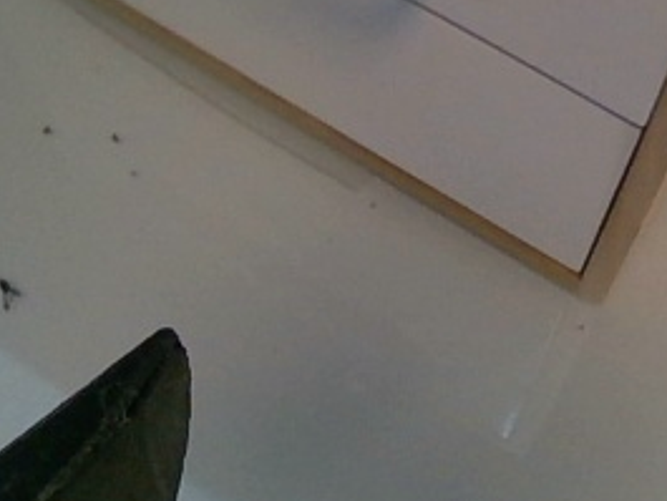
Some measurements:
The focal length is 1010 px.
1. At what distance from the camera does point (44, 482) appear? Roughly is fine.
About 0.08 m.
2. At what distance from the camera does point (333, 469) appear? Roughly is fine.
About 0.38 m.
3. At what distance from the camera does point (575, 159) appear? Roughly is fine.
About 0.33 m.
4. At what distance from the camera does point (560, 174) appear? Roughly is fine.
About 0.34 m.
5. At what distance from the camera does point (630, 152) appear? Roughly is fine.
About 0.30 m.
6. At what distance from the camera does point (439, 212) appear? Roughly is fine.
About 0.42 m.
